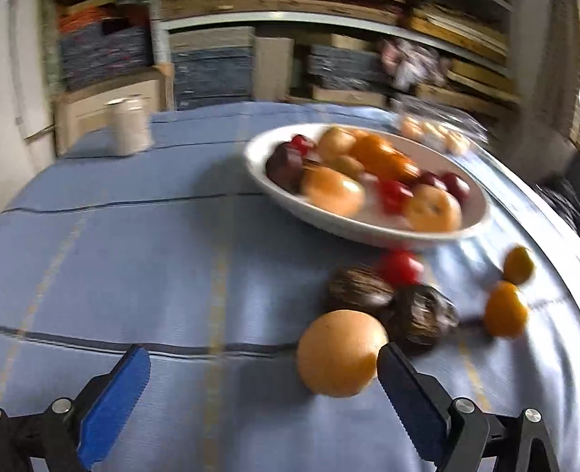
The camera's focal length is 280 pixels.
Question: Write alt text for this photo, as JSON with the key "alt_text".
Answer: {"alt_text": "A gripper reaches toward a small round pale orange item on a table with a striped blue-grey cover, with a white dish of colourful round items behind it."}

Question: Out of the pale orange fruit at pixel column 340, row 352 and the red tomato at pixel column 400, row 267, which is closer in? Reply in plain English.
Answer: Looks like the pale orange fruit.

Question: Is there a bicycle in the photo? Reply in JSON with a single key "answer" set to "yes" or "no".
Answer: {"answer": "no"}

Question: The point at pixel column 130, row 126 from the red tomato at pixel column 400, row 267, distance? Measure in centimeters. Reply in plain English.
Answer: My estimate is 39.0 cm.

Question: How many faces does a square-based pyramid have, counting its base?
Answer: A square-based pyramid has five faces.

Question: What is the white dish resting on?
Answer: The white dish is on a table with a striped blue-grey cover.

